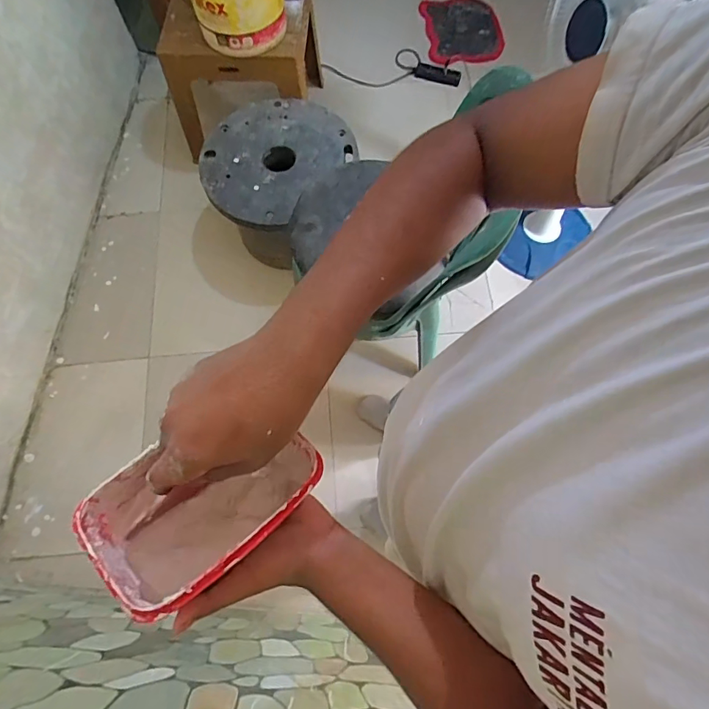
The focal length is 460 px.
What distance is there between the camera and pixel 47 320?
5.082 ft

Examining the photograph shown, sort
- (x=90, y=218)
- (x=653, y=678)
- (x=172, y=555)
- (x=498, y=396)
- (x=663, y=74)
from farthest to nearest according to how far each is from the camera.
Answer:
(x=90, y=218)
(x=172, y=555)
(x=498, y=396)
(x=663, y=74)
(x=653, y=678)

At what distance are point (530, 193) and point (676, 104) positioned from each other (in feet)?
0.360

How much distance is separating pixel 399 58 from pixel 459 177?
7.205ft

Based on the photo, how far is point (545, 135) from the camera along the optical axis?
0.304m

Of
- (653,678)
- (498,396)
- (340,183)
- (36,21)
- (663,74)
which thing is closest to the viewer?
(653,678)

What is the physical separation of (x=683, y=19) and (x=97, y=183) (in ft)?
6.491

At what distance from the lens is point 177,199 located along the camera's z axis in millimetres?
1878

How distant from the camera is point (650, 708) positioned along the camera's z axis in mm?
189

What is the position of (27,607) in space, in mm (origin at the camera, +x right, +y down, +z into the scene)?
(-803, 620, 1138)

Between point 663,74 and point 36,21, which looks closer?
point 663,74

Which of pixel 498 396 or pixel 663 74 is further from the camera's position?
pixel 498 396

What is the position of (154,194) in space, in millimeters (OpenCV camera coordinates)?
(-798, -635, 1834)

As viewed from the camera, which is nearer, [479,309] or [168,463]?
[168,463]

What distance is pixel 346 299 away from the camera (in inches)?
11.82

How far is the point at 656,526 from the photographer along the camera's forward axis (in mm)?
192

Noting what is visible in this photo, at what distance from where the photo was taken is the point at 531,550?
9.67 inches

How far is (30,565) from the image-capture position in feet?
4.507

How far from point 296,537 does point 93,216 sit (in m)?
1.792

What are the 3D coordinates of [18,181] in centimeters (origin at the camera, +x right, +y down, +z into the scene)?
(-101.3, -52.1, 138.5)

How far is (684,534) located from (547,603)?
8.0cm

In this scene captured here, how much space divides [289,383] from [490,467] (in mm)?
134

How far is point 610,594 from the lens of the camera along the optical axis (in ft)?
0.674
